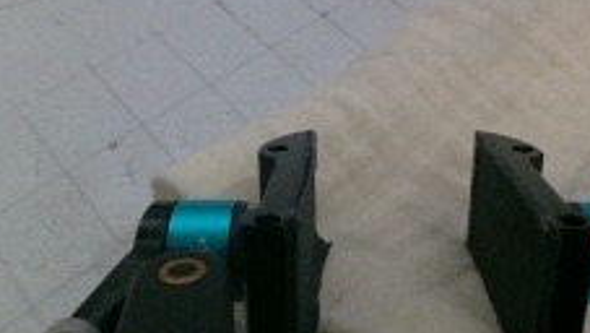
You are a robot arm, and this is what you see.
how far is it pixel (22,253) to the cloth at pixel (570,76)
(Unit: cm) Leave out the unit.
Answer:
12.6
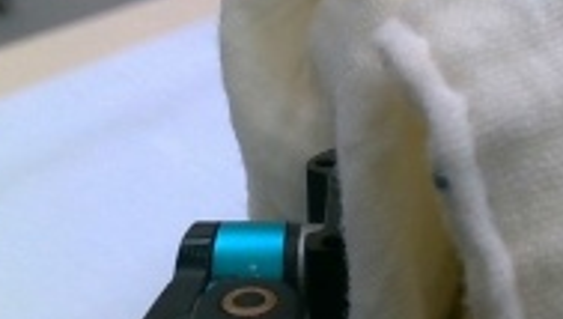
how far is it pixel (55,231) to pixel (519,234)
(Unit: cm) Leave out the unit.
Answer:
30.0
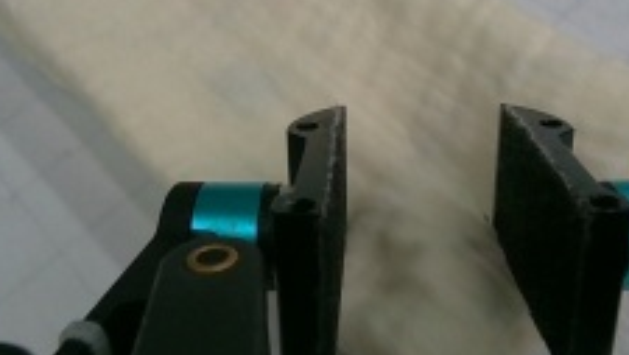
how far is it the cloth at pixel (230,12) to pixel (264,129)
(Unit: cm) Leave out the unit.
Answer:
3.5
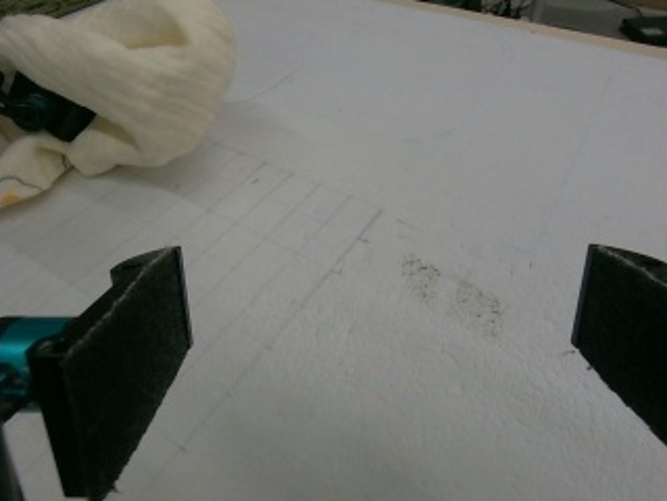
how far is it the cloth at pixel (119,72) to pixel (615,410)
(Unit: cm) Leave out the unit.
Answer:
25.7
